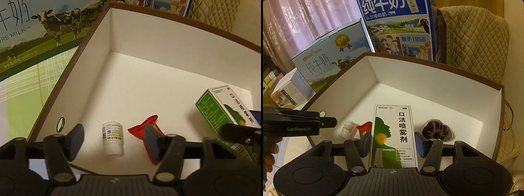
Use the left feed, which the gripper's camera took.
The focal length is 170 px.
> Looking at the small white bottle at (112, 142), how wide is it?
roughly 29 millimeters
> From the white tray at (143, 49), how far is the checked tabletop at (3, 100)?
roughly 288 millimeters
> Pick the nearer of the checked tabletop at (3, 100) and the small white bottle at (112, 142).
the small white bottle
